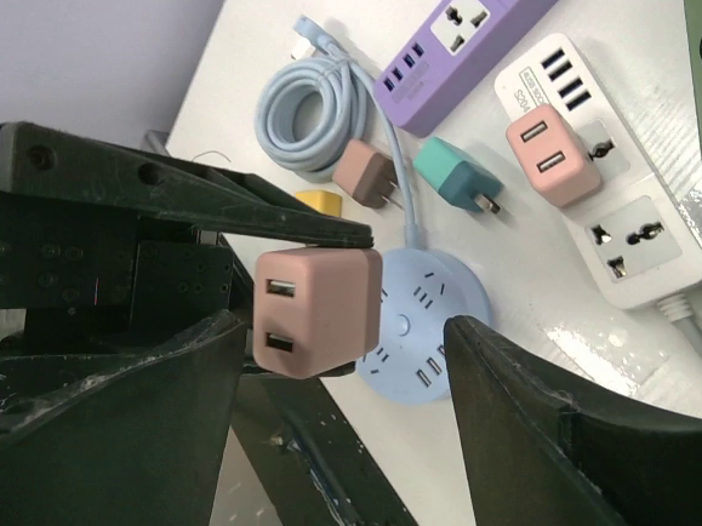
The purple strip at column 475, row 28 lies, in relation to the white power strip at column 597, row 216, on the left side of it in the image.
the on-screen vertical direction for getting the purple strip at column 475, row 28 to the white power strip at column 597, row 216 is down
